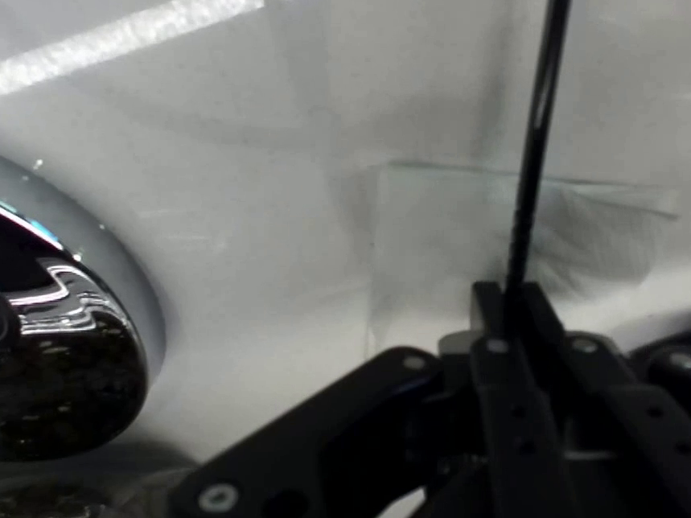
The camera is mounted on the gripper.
Say the depth of the black spoon at [541, 109]. Measure in cm.
Answer:
13.7 centimeters.
Say the depth of the chrome lid at [14, 335]. Measure in cm.
Answer:
18.7 centimeters.
Say the depth of pixel [632, 117]. Measure in cm.
Answer:
14.0 centimeters.
